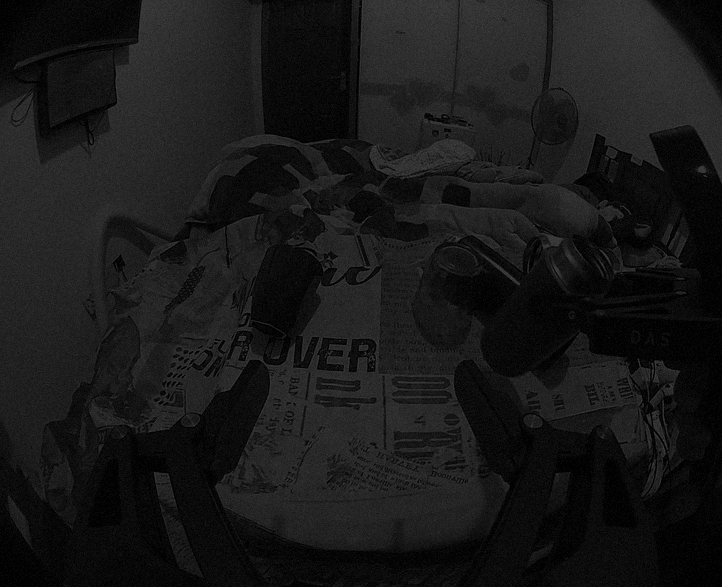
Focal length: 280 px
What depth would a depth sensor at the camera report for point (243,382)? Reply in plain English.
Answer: I'd estimate 9.3 centimeters.
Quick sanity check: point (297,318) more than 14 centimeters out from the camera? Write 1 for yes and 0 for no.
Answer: 1
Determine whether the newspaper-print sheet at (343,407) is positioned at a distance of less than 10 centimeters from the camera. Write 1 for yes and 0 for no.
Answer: 0
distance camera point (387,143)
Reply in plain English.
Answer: Maybe 194.3 centimeters.
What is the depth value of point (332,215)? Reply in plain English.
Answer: Point (332,215) sits about 72.3 centimeters away.
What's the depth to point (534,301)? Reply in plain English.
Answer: It's about 15.3 centimeters away.
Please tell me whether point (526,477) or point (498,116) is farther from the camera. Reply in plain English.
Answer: Point (498,116), by depth.
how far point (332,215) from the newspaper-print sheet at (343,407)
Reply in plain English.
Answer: Best guess: 57.3 centimeters.
